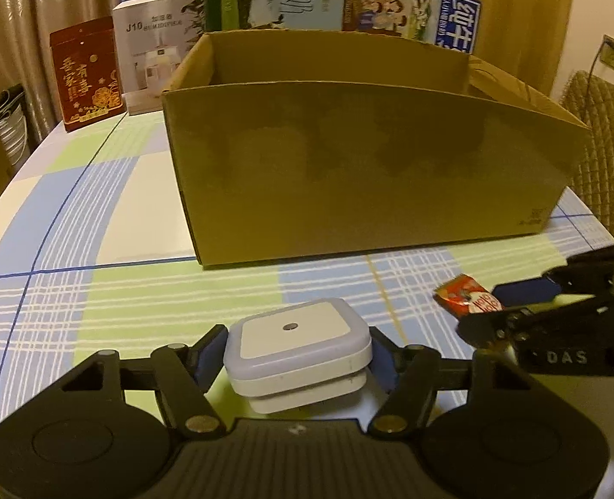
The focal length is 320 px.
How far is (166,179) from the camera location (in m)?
0.29

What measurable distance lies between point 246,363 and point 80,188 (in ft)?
0.99

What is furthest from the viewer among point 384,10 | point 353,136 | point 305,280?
point 384,10

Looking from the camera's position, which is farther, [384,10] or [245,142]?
[384,10]

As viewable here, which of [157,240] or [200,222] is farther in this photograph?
[157,240]

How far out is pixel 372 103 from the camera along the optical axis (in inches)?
5.90

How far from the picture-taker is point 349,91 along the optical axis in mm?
144

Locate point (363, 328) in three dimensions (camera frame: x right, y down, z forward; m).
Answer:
(0.022, 0.030, 0.120)

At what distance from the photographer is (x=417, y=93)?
0.15m

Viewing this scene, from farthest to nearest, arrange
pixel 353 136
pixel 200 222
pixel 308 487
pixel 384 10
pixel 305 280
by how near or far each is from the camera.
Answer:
pixel 384 10, pixel 305 280, pixel 200 222, pixel 353 136, pixel 308 487

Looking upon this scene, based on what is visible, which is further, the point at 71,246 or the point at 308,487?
the point at 71,246

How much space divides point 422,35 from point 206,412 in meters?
0.61

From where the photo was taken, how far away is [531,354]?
12.5 cm

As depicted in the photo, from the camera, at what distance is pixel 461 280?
0.21m

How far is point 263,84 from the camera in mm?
134

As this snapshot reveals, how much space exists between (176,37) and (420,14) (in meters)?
0.40

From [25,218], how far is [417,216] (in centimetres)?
37.9

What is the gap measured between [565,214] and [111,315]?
485 mm

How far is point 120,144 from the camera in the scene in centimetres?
34.5

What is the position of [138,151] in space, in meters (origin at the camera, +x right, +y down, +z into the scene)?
(-0.200, -0.117, 0.332)

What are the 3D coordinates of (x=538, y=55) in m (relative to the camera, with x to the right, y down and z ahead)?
(0.643, -0.536, 0.587)

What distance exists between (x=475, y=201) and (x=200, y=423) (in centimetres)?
23.1

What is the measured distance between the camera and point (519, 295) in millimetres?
181
